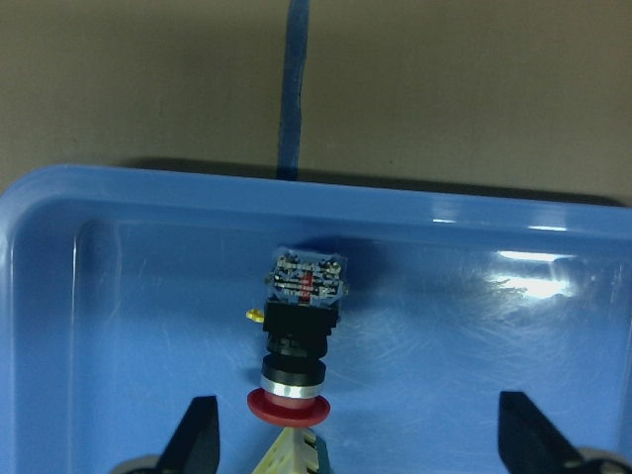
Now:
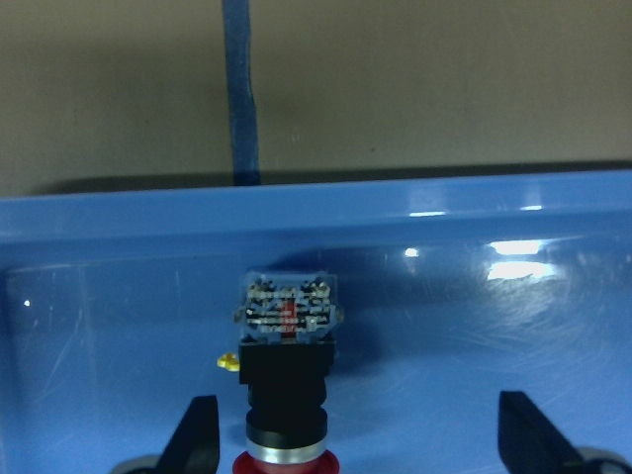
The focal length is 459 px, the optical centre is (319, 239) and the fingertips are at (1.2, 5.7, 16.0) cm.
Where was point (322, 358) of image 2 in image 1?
[327, 321]
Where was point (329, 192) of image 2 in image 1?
[350, 194]
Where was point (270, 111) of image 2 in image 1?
[312, 121]
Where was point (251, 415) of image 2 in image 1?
[267, 357]
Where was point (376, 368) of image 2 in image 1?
[370, 338]
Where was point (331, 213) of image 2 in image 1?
[351, 210]
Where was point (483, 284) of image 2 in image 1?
[466, 283]
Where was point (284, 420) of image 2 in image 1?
[292, 363]
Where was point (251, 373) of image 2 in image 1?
[272, 325]
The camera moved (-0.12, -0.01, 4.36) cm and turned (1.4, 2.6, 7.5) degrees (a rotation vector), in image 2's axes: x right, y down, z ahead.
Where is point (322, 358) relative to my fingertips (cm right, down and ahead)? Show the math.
Same point in image 1: (327, 321)
Lens distortion: small
Corrected for the turn = (327, 321) rotated by (-1.4, -2.6, -7.5) degrees = (318, 332)
Parallax in y = 332 − 358 = -26 px
Pixels from centre = 332 − 239 = 93 px
Depth = (focal length × move down − pixels from centre × move ahead) / parallax = (459 × (-0.01) − 93 × 4.36) / (-26) = (-4.59 − 405.48) / (-26) = -410.07 / (-26) = 15.8 cm
Right of the camera = (x − centre x) × depth / focal length = (322 − 319) × 15.8 / 459 = 0.1 cm
Down from the camera = (y − centre y) × depth / focal length = (358 − 239) × 15.8 / 459 = 4.1 cm
From the fingertips = (right, down, depth) − fingertips = (0.1, 4.1, 15.8) − (1.2, 5.7, 16.0) = (-1.1, -1.6, -0.2) cm
Between the fingers? maybe
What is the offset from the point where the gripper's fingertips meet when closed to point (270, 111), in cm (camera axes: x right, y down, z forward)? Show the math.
Same point in image 1: (312, 121)
Lens distortion: small
Corrected for the turn = (312, 121) rotated by (-1.4, -2.6, -7.5) degrees = (277, 136)
Parallax in y = 136 − 111 = 25 px
Pixels from centre = 136 − 239 = -103 px
Depth = (focal length × move down − pixels from centre × move ahead) / parallax = (459 × (-0.01) − (-103) × 4.36) / 25 = (-4.59 − (-449.08)) / 25 = 444.49 / 25 = 17.8 cm
Right of the camera = (x − centre x) × depth / focal length = (270 − 319) × 17.8 / 459 = -1.9 cm
Down from the camera = (y − centre y) × depth / focal length = (111 − 239) × 17.8 / 459 = -5.0 cm
From the fingertips = (right, down, depth) − fingertips = (-1.9, -5.0, 17.8) − (1.2, 5.7, 16.0) = (-3.1, -10.7, 1.8) cm
Between the fingers? no
